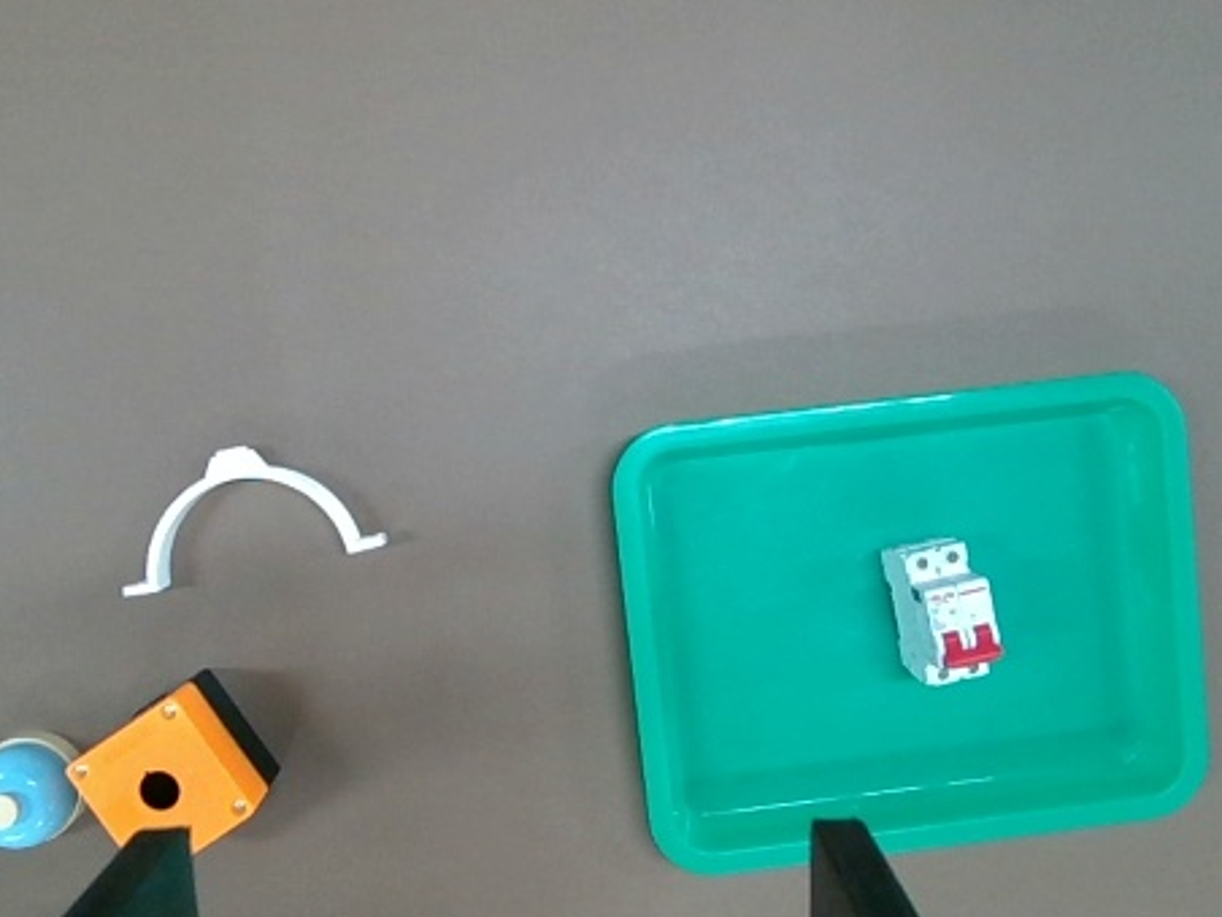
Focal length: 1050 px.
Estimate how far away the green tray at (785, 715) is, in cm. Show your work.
Real size: about 33.0 cm
Edges: (630, 656), (1197, 591)
Apparent size = sqrt((1197 - 630)^2 + (656 - 591)^2) = 571 px
Depth = focal length * real size / apparent size = 1050 * 33.0 / 571 = 60.7 cm
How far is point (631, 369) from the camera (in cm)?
61.4
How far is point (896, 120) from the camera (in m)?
0.607
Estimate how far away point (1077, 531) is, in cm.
62.6
